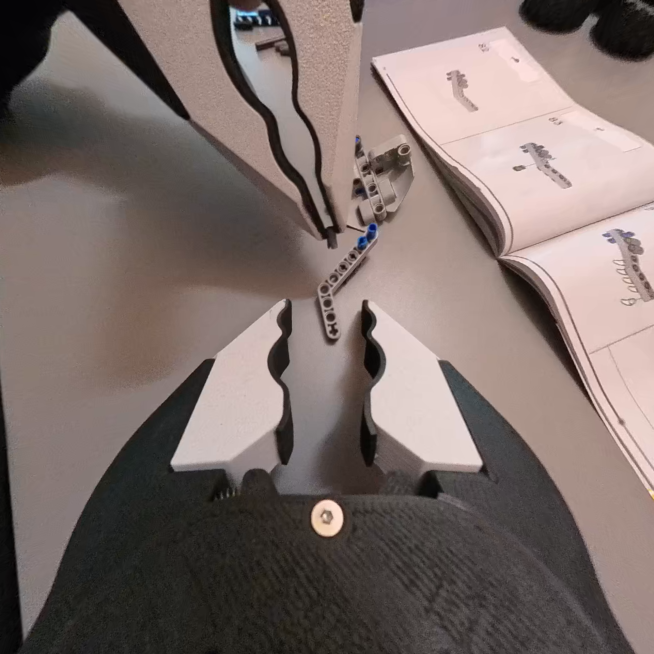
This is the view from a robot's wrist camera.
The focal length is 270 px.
distance camera to point (401, 166):
17.0 centimeters
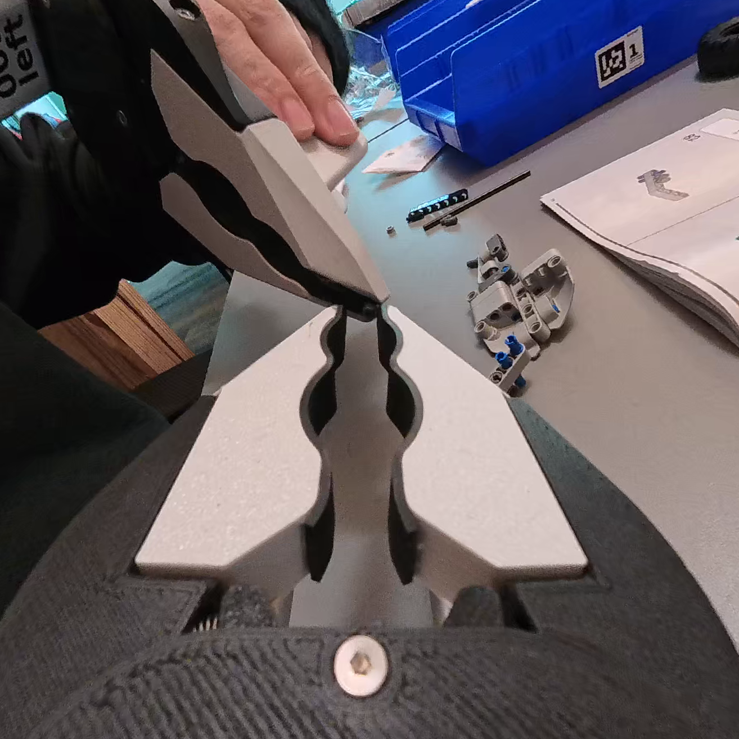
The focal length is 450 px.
distance camera to point (271, 359):
10.5 centimeters
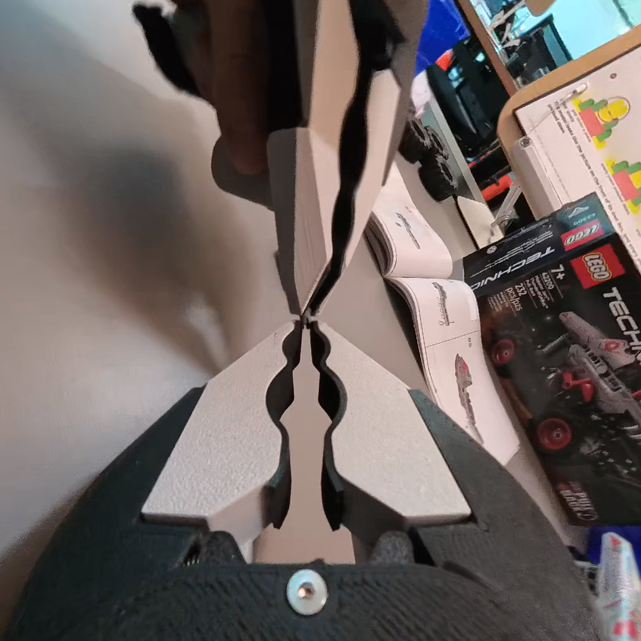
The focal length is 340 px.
distance camera to point (8, 472):
9.7 centimeters
